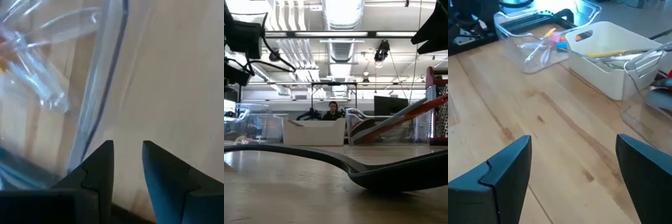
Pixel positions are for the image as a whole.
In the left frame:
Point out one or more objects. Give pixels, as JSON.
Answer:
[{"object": "clear container", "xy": [95, 93]}]

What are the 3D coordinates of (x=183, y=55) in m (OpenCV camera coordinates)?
(0.053, -0.042, 0.150)

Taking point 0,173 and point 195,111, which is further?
point 0,173

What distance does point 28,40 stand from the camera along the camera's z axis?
187 millimetres

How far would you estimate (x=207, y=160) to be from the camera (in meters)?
0.170

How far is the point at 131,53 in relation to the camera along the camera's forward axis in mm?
161

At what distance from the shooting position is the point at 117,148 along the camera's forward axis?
0.195m

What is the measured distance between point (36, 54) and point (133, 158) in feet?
0.443

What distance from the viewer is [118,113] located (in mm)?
182

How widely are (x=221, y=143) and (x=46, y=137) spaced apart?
17.0 cm

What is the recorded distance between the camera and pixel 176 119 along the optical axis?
0.167m

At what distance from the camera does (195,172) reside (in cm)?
7.0

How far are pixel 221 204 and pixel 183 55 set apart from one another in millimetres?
127

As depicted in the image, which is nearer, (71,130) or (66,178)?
(66,178)

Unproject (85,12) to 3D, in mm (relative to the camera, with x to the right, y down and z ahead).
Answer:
(-21, -80, 162)

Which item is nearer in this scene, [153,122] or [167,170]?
[167,170]

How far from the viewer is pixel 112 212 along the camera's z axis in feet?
0.708

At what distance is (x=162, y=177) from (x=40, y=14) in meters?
0.169
